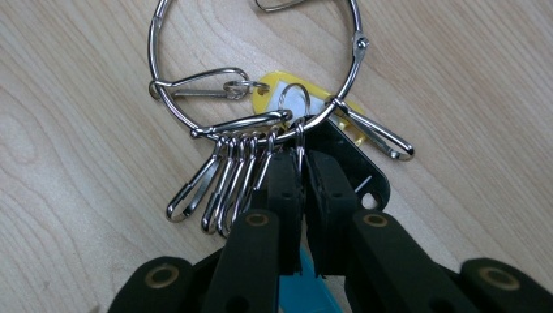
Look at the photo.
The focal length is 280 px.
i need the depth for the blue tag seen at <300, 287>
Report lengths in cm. 8.8cm
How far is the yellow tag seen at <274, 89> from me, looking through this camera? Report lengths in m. 0.115m
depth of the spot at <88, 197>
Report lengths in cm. 11.0cm
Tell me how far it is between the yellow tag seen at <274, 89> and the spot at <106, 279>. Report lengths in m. 0.099m
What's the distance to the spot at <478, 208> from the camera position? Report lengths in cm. 11.2cm
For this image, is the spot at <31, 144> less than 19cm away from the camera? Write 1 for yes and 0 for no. 1
